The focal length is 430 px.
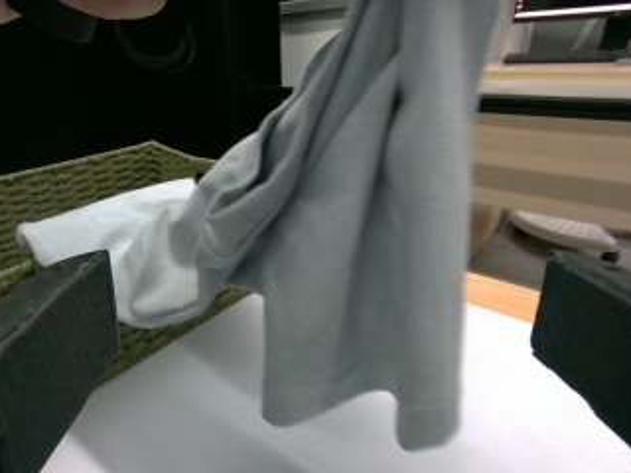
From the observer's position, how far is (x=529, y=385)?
0.326 metres

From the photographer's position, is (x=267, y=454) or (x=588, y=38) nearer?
(x=267, y=454)

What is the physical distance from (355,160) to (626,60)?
142.9cm

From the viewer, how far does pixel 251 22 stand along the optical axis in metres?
1.377

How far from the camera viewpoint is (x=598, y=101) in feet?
2.948

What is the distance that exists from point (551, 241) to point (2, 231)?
1822mm

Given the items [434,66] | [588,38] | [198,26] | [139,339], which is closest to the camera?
[434,66]

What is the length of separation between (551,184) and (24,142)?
1494 millimetres

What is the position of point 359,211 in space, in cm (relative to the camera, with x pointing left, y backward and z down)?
(-1.5, -15.3, -0.9)

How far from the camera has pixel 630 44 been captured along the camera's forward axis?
148.7 centimetres

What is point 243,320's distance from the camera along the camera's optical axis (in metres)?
0.404

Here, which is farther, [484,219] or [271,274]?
[484,219]

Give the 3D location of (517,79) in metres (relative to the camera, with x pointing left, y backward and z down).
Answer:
(-0.556, -1.220, -0.433)

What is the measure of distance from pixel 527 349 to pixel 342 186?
0.947ft

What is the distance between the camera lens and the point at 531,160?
4.355 ft

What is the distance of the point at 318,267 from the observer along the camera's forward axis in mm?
157

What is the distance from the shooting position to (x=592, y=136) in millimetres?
1208

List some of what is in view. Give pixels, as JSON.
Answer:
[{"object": "hanging cloth", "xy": [359, 257]}, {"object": "paler cloth", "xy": [111, 241]}]
